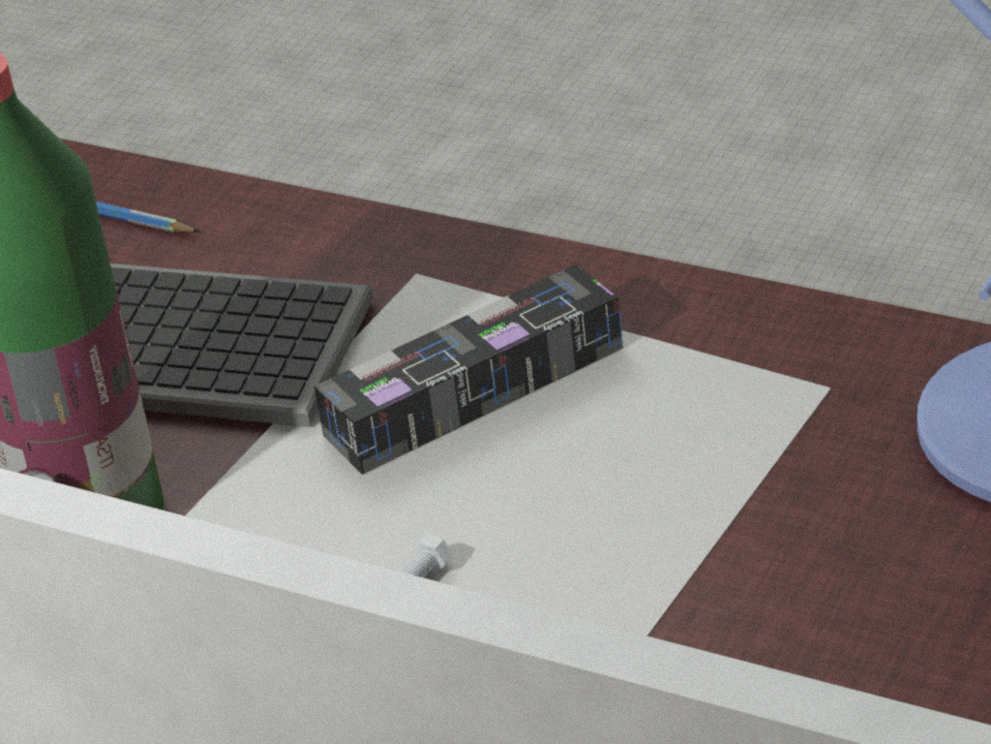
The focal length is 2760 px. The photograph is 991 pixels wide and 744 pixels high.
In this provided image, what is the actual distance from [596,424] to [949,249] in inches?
69.52

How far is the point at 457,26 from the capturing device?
12.676 feet

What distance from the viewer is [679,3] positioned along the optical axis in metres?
3.85

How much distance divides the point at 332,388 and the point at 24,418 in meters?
0.20

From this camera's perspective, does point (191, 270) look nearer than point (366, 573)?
No

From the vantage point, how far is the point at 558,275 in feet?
5.61

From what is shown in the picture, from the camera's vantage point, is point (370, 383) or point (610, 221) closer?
point (370, 383)

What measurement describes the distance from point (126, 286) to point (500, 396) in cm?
27.9

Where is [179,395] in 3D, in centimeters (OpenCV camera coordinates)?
(-19.4, 1.5, 169.6)

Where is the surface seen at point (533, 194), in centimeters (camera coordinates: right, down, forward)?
(4.9, -22.6, 352.3)

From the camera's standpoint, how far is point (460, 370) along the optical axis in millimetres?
1646

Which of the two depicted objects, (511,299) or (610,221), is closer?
(511,299)

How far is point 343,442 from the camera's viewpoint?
1.65 meters

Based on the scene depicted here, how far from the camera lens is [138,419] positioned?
1586mm

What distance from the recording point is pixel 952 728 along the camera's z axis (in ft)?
2.66

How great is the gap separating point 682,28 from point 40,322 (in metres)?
2.40

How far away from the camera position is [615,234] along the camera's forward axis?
11.271 feet

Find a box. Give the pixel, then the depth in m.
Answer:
[468,368], 1.647 m
